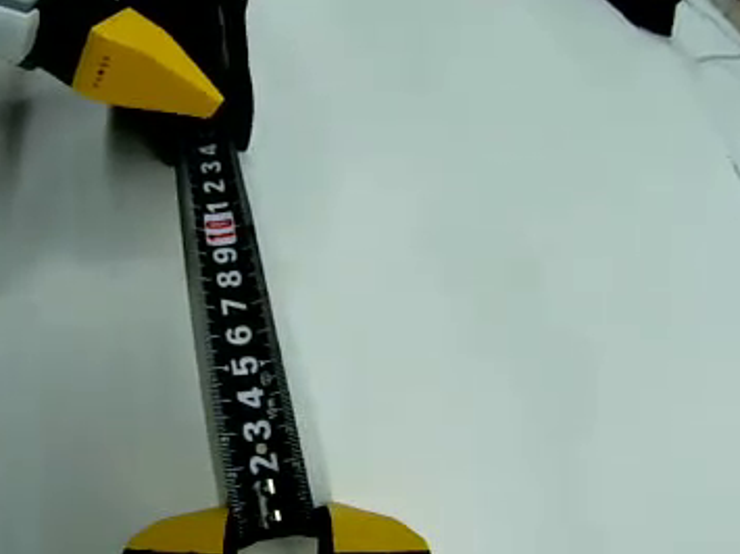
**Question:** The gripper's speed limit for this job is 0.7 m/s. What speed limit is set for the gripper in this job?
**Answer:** The gripper's speed limit is 0.7 m/s.

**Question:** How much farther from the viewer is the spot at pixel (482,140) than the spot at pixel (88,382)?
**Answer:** Approximately 0.07m.

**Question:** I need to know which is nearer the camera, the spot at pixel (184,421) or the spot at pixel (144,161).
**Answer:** The spot at pixel (184,421) is closest.

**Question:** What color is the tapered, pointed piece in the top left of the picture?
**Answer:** Yellow

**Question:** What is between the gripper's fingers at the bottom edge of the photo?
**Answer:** The end of a black measuring tape

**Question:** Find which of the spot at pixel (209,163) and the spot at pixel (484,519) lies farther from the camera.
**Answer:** The spot at pixel (209,163).

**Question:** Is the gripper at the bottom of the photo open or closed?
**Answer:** The gripper looks closed on what is between its fingers.

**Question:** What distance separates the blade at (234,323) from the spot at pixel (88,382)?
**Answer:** Roughly 0.06m.

